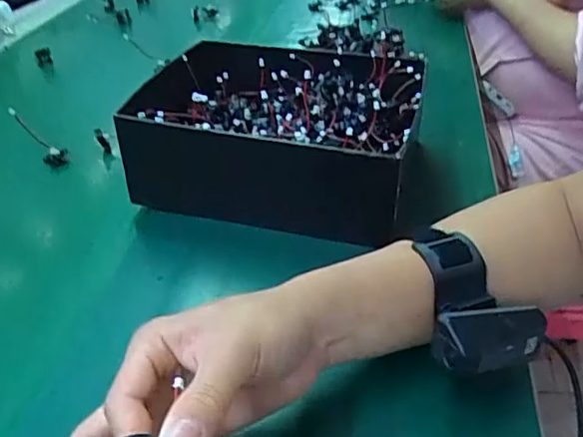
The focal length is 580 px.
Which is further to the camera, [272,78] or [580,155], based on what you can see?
[580,155]

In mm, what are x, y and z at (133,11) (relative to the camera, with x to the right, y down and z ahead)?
(-308, -404, 1130)

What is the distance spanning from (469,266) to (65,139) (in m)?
0.74

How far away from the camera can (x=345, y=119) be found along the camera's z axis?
489 mm

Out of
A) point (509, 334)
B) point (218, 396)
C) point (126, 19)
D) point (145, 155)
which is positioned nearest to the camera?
point (218, 396)

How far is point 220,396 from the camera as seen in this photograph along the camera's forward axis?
0.24 meters

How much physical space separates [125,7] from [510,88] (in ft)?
2.40

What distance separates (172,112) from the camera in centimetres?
52.2

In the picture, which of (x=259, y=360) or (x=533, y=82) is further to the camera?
(x=533, y=82)

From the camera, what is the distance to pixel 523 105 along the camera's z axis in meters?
0.88

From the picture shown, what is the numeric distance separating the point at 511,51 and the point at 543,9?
0.226 feet

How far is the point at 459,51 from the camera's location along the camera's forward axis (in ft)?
2.94

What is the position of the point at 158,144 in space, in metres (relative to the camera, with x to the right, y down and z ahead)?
(-0.108, -0.060, 0.469)

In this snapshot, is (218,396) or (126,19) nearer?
(218,396)

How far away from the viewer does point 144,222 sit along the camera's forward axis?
515 millimetres

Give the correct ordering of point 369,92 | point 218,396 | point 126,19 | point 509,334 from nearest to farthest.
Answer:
point 218,396 < point 509,334 < point 369,92 < point 126,19

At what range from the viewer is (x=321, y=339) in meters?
0.31

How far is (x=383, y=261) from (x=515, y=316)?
0.08 metres

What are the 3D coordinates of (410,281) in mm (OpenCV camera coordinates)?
(69, 37, 334)

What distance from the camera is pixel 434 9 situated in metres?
0.91

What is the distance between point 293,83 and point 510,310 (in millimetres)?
293

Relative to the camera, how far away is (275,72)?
51.7 centimetres

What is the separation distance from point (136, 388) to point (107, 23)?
1.10 meters
